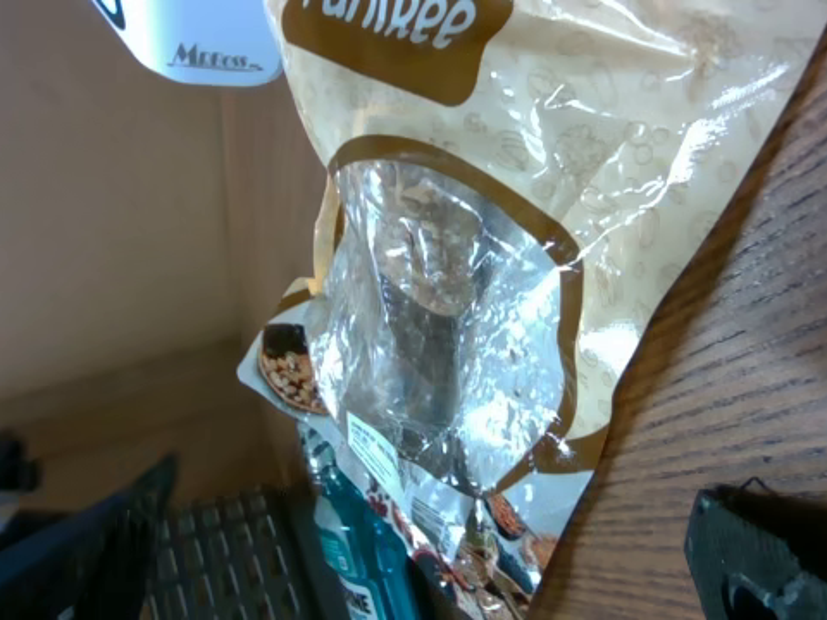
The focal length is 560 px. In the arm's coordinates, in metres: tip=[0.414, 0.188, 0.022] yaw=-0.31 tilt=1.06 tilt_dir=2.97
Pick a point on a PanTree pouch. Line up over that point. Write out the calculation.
PanTree pouch: pixel (538, 130)
Where the gripper would land: (599, 433)
Error right in the image ≈ -0.021 m
Error up in the image ≈ 0.055 m
Image right, in the arm's axes = (cos(yaw), sin(yaw)) = (cos(-0.31), sin(-0.31)) = (0.952, -0.305)
Image up, in the arm's axes = (-sin(yaw), cos(yaw)) = (0.305, 0.952)
Move = error right · image right + error up · image up = -0.021 · (0.952, -0.305) + 0.055 · (0.305, 0.952) = (-0.003, 0.059) m
Goal = tip + move = (0.414, 0.188) + (-0.003, 0.059) = (0.411, 0.247) m
Length of the move = √((-0.003)² + 0.059²) = 0.059 m
Lined up already (within 0.02 m)? 0.059 ≥ 0.02, so no
